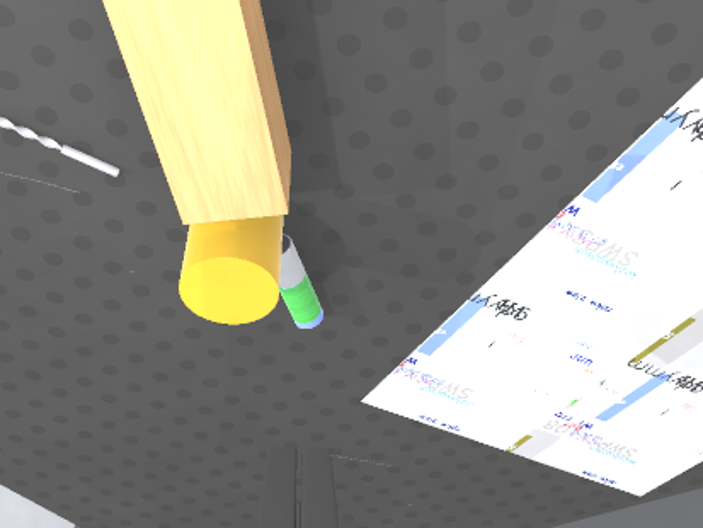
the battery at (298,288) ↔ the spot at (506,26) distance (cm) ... 14
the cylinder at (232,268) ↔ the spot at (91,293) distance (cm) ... 11
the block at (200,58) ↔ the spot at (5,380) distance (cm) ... 26
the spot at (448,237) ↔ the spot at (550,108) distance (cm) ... 7
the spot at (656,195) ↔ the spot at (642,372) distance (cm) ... 13
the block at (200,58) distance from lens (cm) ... 24
